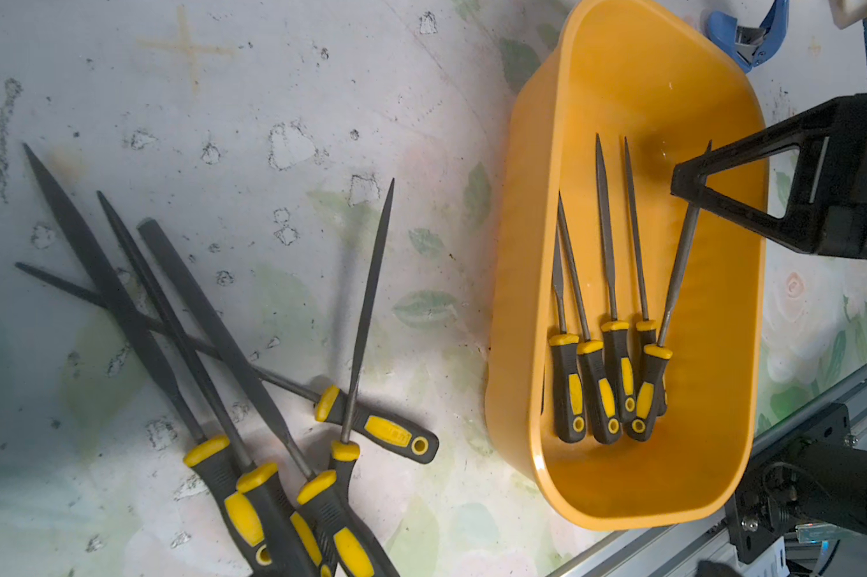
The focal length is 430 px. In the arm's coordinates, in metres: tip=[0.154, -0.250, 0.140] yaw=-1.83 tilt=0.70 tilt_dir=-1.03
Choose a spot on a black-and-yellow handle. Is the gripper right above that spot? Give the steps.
Black-and-yellow handle: pixel (373, 574)
Going straight down, the gripper lands at: (360, 442)
Error right in the image ≈ 0.000 m
Error up in the image ≈ -0.047 m
Image right, in the arm's axes = (cos(yaw), sin(yaw)) = (cos(-1.83), sin(-1.83)) = (-0.256, -0.967)
Image up, in the arm's axes = (-sin(yaw), cos(yaw)) = (0.967, -0.256)
Move = error right · image right + error up · image up = 0.000 · (-0.256, -0.967) + (-0.047) · (0.967, -0.256) = (-0.045, 0.012) m
Target = tip + move = (0.154, -0.250) + (-0.045, 0.012) = (0.109, -0.238) m
Length of the move = √((-0.045)² + 0.012²) = 0.047 m
Lined up (within 0.02 m)? 0.047 ≥ 0.02, so no
